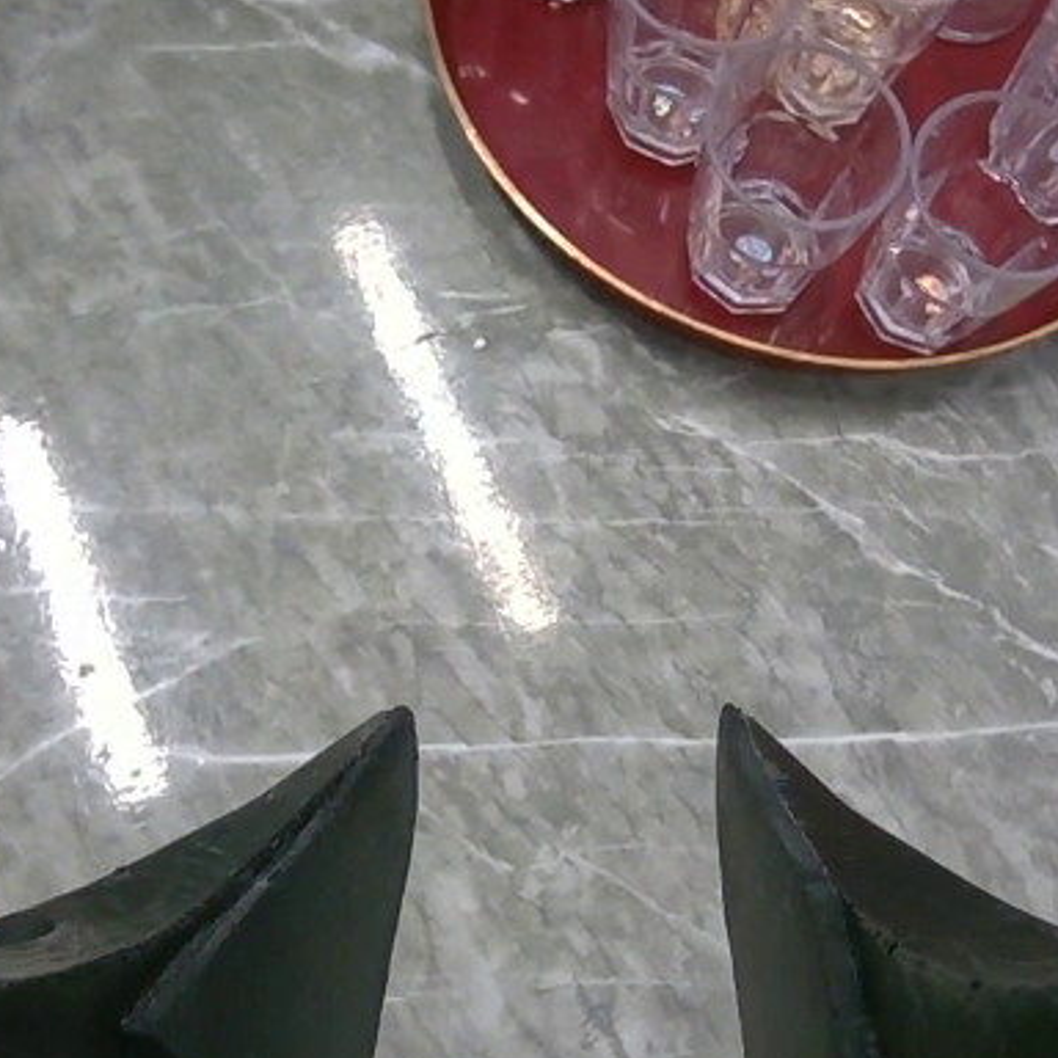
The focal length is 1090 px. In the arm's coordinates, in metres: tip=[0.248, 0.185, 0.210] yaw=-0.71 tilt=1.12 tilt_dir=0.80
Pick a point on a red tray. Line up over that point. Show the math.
Red tray: pixel (519, 59)
Spot straight below the gripper: (515, 815)
Gap right in the image: about -0.004 m
Gap up in the image: about 0.273 m
Image right, in the arm's axes = (cos(yaw), sin(yaw)) = (cos(-0.71), sin(-0.71)) = (0.758, -0.652)
Image up, in the arm's axes = (-sin(yaw), cos(yaw)) = (0.652, 0.758)
Move = gap right * image right + gap up * image up = -0.004 * (0.758, -0.652) + 0.273 * (0.652, 0.758) = (0.175, 0.210) m
Target = tip + move = (0.248, 0.185) + (0.175, 0.210) = (0.423, 0.395) m
Length of the move = sqrt(0.175^2 + 0.210^2) = 0.273 m
Lined up before moving (within 0.02 m)? 0.273 >= 0.02, so no
